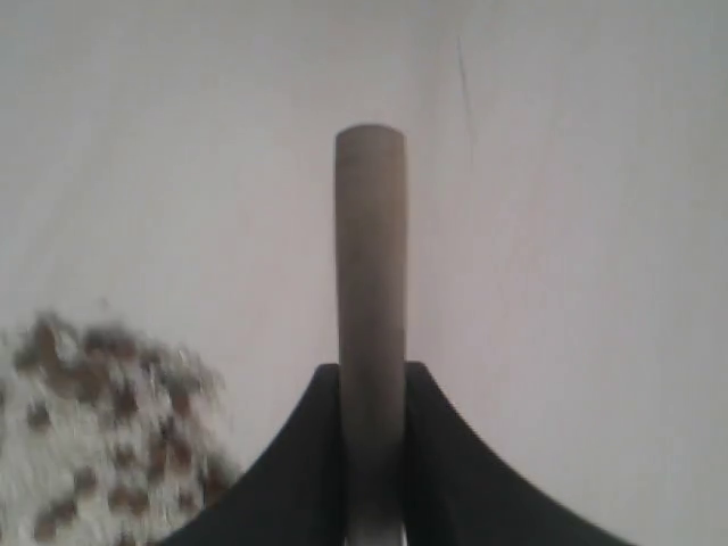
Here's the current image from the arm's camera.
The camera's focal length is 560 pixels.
The handle at column 371, row 262 nearer to the lens than the point at column 238, row 372?
=> Yes.
Camera-to-point at column 31, row 449 range? Round it.
=> 9 inches.
Checking: how far is the point at column 413, row 447 from my camera right now? Round it.
=> 4 inches.
